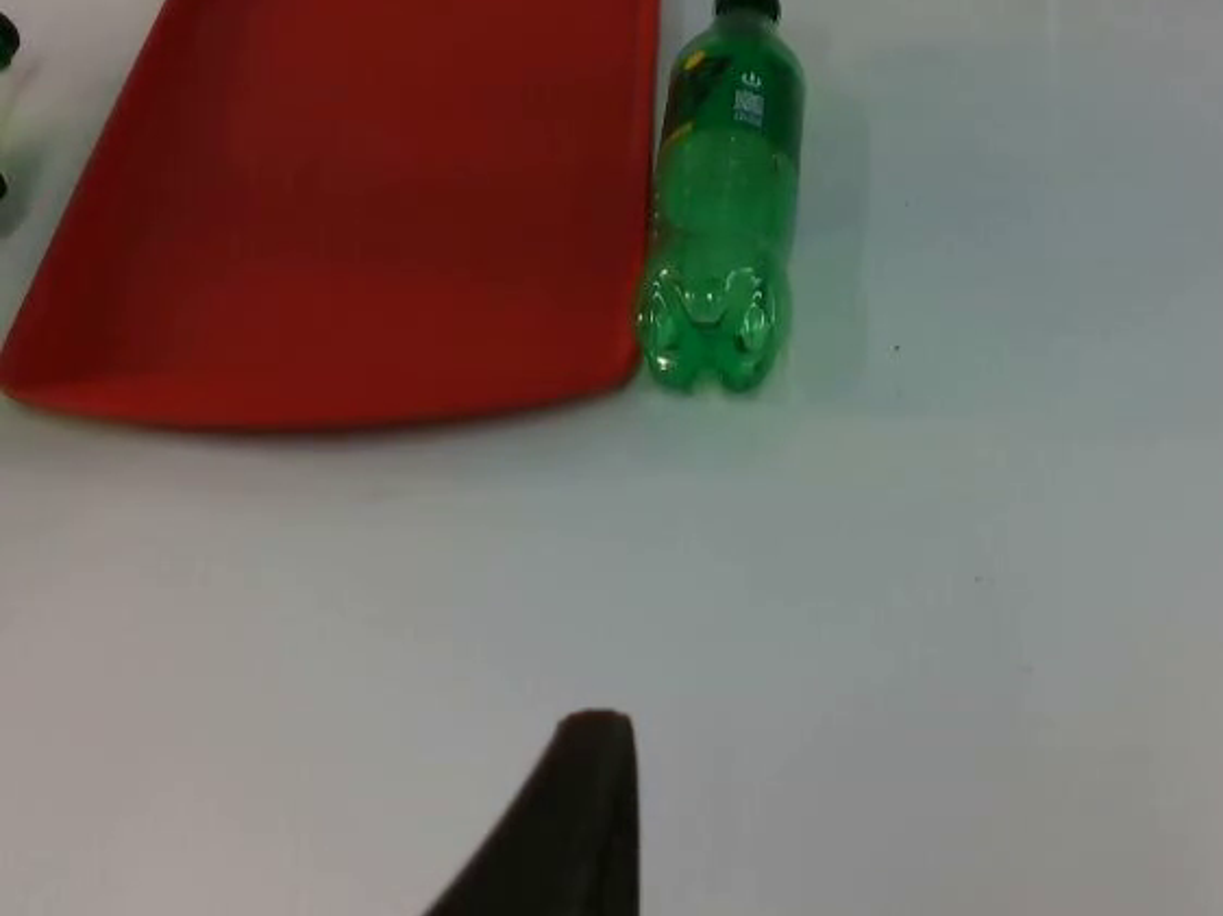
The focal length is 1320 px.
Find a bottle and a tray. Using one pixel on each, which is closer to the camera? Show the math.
Bottle: at (723, 203), depth ~ 50.7 cm
Tray: at (351, 138), depth ~ 63.1 cm
Depths: 50.7 < 63.1
Closer: bottle
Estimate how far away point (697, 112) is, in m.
0.541
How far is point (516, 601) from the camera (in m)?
0.459
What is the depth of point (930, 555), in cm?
46.2
